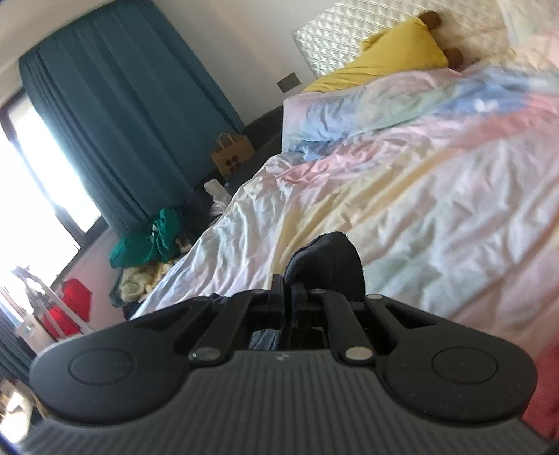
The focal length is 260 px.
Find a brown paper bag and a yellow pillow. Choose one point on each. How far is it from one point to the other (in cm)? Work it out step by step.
Brown paper bag: at (230, 157), depth ~ 182.8 cm
Yellow pillow: at (408, 46), depth ~ 69.3 cm
Gap in the image plane ~ 84.9 cm
Depth gap = 182.8 - 69.3 = 113.5 cm
Straight-line distance = sqrt(gap in the image plane**2 + depth gap**2) = sqrt(84.9**2 + 113.5**2) = 141.7 cm
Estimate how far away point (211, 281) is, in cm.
58.2
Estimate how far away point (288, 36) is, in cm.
128.5
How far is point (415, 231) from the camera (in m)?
0.34
